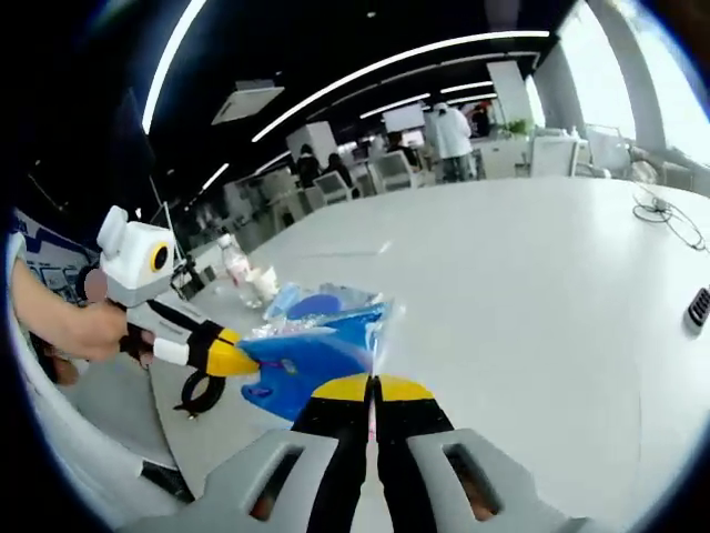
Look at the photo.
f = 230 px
I want to know how far the spot at pixel (432, 352) is from the camera. Report lengths in metres. Number only.
Answer:
0.25
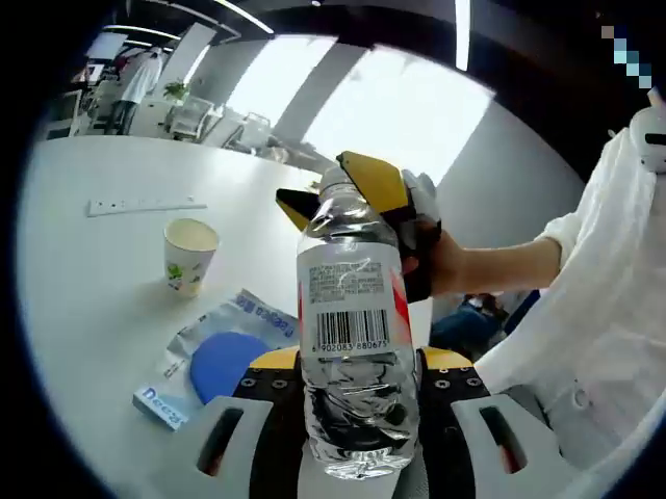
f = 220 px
I want to know how far the spot at pixel (394, 88) is from the camera. Report lengths in metres. Number only.
Answer:
2.00
